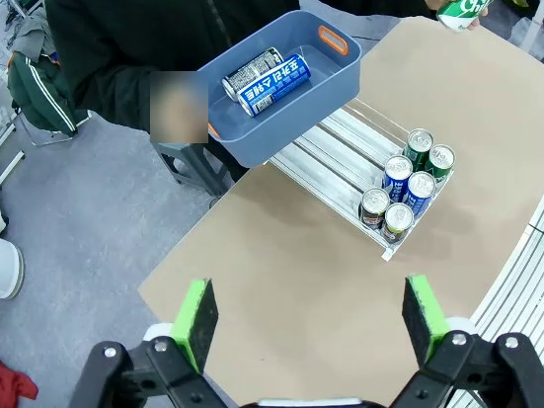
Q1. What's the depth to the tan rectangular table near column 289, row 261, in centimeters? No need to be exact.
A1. approximately 74 cm

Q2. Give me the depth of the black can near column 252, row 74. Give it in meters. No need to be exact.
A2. approximately 0.61 m

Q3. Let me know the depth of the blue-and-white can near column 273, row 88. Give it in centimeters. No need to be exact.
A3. approximately 60 cm

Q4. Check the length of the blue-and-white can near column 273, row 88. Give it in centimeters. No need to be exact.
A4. approximately 13 cm

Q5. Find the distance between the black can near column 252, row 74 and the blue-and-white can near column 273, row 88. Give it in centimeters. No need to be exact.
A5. approximately 5 cm

